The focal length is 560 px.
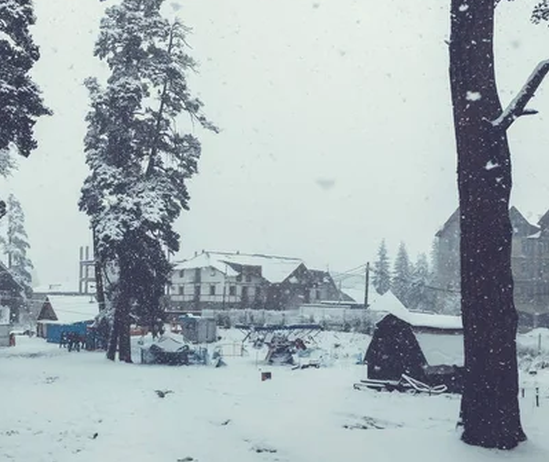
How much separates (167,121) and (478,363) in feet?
78.6

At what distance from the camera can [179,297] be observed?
73.0 m

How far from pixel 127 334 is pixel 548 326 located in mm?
46200

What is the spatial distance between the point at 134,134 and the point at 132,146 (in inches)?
25.9

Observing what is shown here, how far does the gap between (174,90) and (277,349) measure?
14.5 meters

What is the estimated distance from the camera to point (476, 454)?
7.13 meters

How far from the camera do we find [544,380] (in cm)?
2262

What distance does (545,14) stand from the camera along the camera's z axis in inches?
400

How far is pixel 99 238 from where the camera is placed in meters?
26.1

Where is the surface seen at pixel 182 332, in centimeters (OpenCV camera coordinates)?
(-715, 785, 4394)

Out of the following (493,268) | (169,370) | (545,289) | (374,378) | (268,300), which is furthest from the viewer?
(268,300)

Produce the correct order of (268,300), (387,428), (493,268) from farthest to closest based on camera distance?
(268,300) > (387,428) > (493,268)

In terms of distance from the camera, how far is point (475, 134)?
25.1ft

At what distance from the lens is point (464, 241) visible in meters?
7.69

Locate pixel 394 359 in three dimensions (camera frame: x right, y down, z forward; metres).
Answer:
(4.26, 4.57, 20.06)

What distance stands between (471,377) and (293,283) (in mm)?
68376

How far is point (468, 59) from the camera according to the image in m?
7.76

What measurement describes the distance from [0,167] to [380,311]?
32.8m

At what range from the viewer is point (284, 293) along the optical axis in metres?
74.5

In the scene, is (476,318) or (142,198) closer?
(476,318)

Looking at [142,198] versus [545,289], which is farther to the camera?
[545,289]

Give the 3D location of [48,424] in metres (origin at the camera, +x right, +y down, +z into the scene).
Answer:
(-4.32, 3.70, 10.90)

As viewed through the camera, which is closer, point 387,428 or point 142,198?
point 387,428
